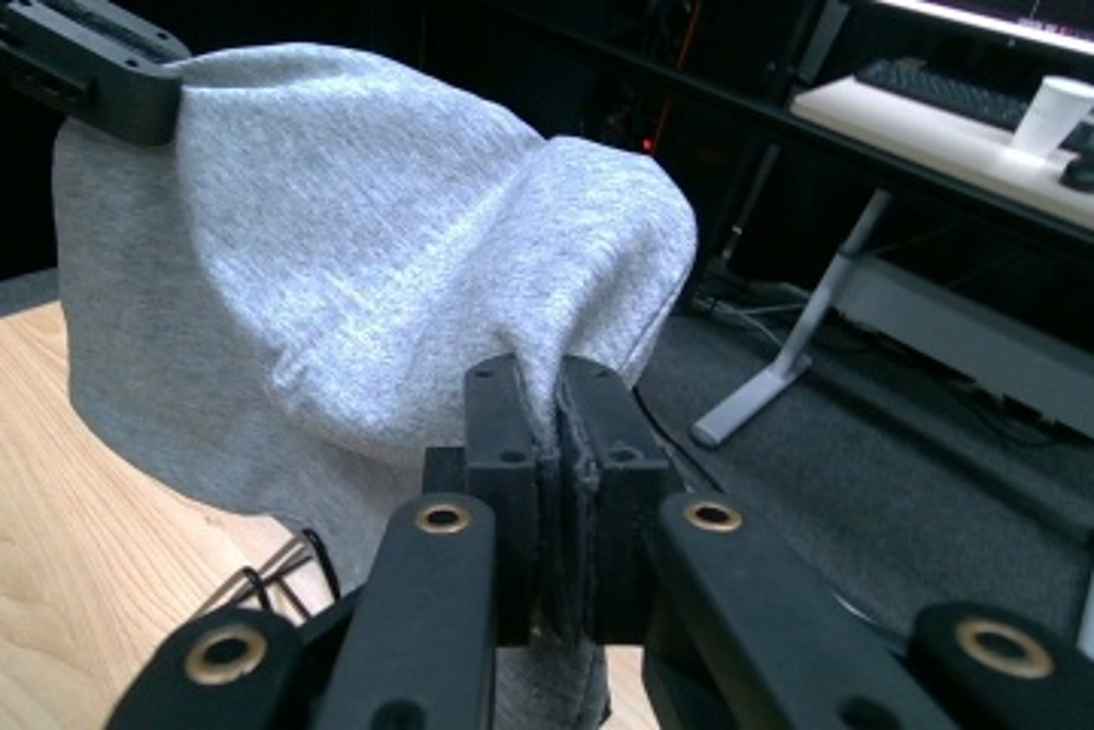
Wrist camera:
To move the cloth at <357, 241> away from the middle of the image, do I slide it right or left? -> Left.
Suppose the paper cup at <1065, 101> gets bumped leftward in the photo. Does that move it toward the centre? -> Yes.
